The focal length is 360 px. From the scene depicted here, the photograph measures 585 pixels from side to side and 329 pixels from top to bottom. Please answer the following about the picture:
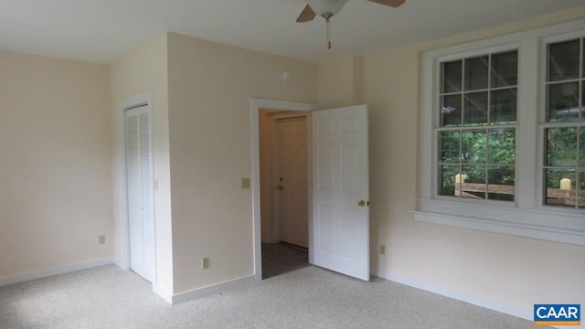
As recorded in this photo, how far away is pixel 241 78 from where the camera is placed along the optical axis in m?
3.79

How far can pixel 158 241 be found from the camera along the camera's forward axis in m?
3.56

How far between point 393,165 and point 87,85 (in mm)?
3807

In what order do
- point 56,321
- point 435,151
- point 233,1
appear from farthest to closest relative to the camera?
1. point 435,151
2. point 56,321
3. point 233,1

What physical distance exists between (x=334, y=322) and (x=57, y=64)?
13.6 feet

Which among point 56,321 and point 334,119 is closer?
point 56,321

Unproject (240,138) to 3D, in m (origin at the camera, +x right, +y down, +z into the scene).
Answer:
(-0.55, -0.28, 3.79)

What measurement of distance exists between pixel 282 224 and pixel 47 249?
309cm

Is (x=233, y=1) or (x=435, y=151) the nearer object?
(x=233, y=1)

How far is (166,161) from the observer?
3363 millimetres

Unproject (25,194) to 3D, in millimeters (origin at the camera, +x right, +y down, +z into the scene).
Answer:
(-3007, 334, 4008)

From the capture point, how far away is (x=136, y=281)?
3973 millimetres

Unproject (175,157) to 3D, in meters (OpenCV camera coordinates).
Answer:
(-1.11, -0.06, 3.36)

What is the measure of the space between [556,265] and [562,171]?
30.2 inches

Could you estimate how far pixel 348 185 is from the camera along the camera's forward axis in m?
3.99

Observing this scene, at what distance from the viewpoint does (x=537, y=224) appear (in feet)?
9.84

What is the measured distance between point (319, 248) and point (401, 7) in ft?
9.16

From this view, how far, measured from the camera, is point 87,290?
12.2ft

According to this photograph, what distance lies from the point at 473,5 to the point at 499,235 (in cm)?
195

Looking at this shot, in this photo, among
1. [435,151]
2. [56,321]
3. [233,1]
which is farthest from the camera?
[435,151]

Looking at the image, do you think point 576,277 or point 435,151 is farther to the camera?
point 435,151

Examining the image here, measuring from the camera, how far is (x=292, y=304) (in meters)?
3.34

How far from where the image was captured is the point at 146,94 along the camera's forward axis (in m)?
3.65
